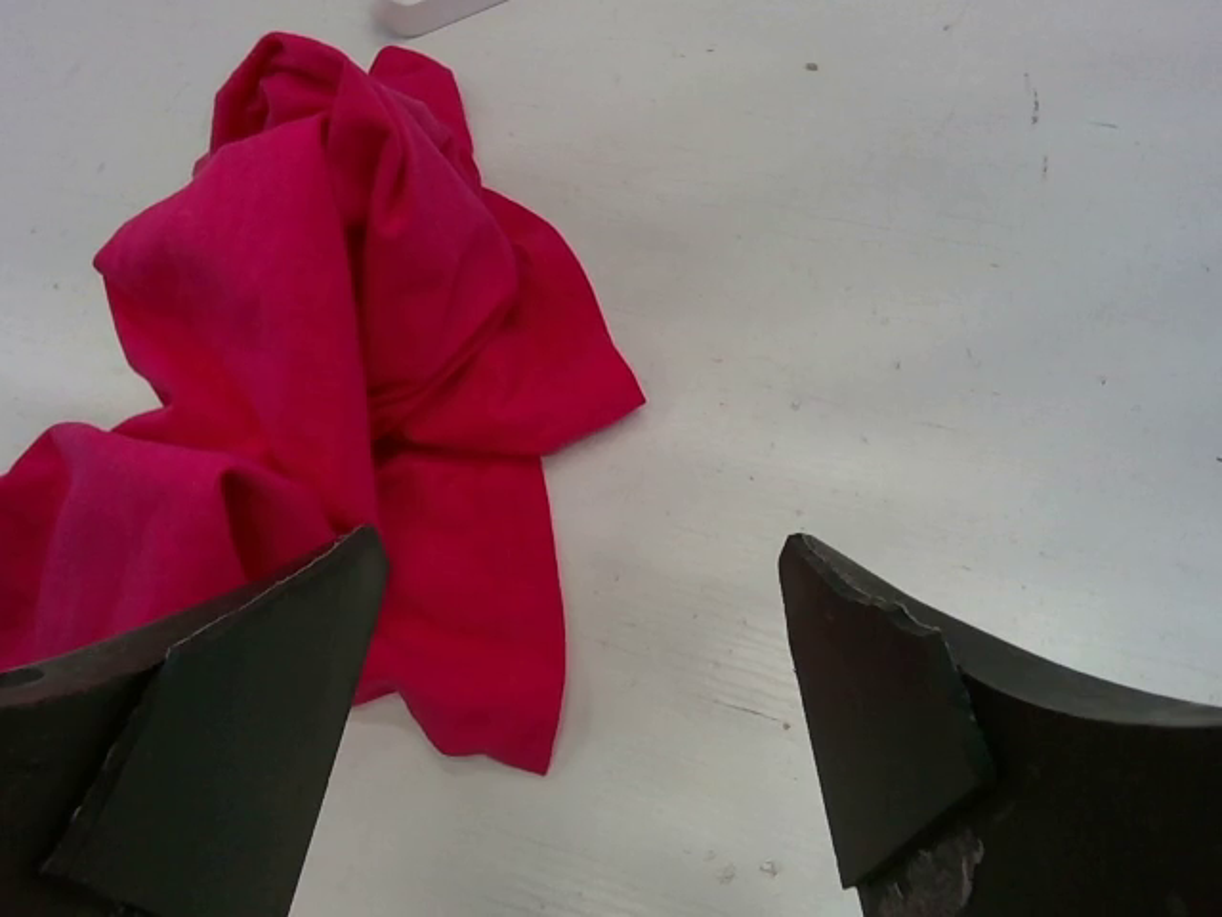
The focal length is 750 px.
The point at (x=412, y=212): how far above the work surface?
10.4 cm
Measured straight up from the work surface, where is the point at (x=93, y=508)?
7.4 cm
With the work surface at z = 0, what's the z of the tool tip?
15.5 cm
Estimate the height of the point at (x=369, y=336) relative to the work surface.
7.1 cm
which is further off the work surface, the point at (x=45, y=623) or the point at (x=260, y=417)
the point at (x=260, y=417)
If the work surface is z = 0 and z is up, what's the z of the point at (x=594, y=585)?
0.0 cm
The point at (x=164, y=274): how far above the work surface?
10.1 cm
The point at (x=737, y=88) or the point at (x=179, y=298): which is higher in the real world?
the point at (x=179, y=298)
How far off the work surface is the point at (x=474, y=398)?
2.6 cm
